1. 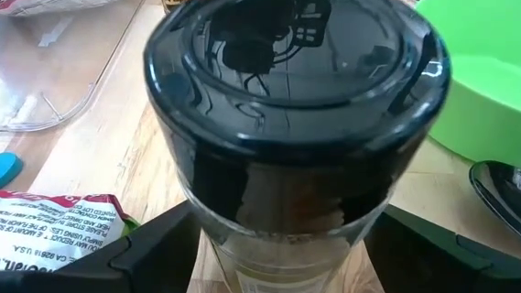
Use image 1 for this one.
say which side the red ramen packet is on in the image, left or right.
left

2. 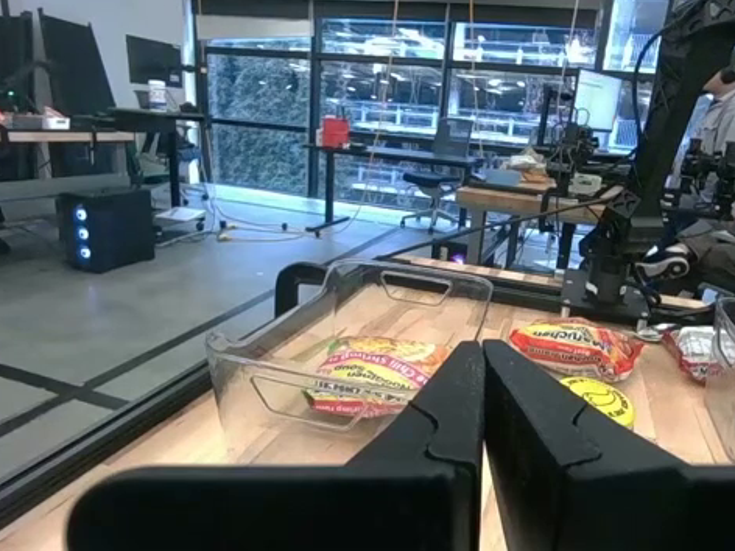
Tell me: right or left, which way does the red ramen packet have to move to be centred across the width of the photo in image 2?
left

